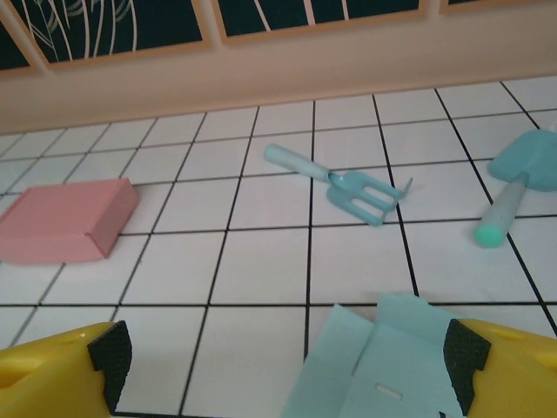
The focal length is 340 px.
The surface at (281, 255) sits 37.2 cm from the camera.
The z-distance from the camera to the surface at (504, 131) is 45.8 cm.
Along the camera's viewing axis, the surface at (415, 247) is 35.0 cm out.
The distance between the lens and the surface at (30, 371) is 7.0 cm.
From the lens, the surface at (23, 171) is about 59.5 cm away.
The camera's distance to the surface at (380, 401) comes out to 25.7 cm.
